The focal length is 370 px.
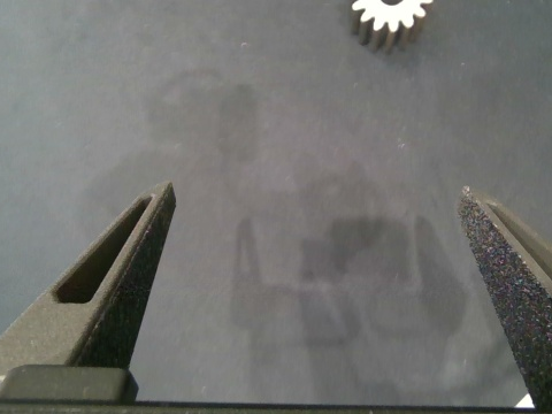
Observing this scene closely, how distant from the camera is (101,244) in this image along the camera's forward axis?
9.3 centimetres

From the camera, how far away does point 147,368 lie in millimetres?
227

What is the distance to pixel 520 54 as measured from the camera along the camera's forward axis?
20.7cm

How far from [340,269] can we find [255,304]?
0.177ft

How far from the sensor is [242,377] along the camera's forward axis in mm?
219

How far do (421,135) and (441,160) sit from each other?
0.018m

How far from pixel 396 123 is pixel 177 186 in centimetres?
13.6

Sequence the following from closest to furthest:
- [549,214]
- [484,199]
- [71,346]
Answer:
[71,346], [484,199], [549,214]

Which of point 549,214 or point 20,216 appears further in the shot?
point 20,216

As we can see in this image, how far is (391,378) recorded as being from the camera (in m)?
0.208

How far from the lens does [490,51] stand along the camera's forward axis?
0.209 m

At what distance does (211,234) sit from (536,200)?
0.187 meters

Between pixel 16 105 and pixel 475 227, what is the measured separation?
10.95 inches

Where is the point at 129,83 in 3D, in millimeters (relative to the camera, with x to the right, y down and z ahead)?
(-93, -79, 238)

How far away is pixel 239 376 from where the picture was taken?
0.720 feet

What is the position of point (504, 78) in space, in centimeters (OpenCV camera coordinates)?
(13.0, -7.3, 20.8)

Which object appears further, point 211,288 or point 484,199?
point 211,288

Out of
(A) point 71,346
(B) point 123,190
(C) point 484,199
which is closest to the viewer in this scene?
(A) point 71,346

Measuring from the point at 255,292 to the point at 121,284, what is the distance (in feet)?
0.472

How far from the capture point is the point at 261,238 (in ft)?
0.729

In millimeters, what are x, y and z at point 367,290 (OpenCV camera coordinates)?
(53, 48, 213)

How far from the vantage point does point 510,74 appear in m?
0.208

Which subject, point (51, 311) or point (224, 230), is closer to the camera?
point (51, 311)
